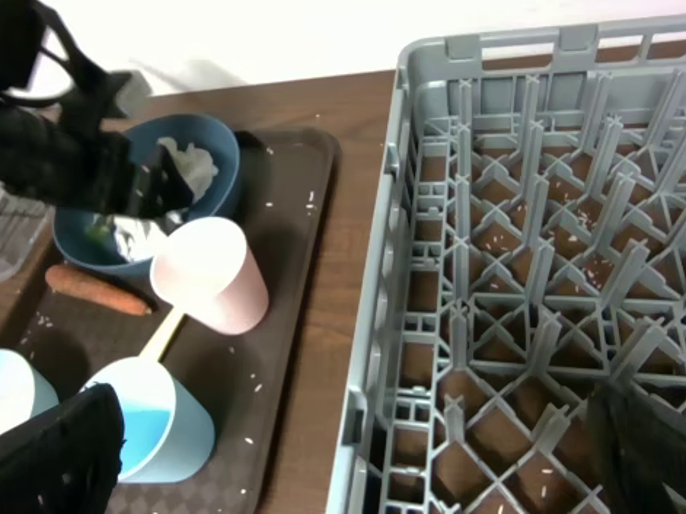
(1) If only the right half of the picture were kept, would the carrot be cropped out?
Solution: Yes
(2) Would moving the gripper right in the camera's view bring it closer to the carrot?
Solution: No
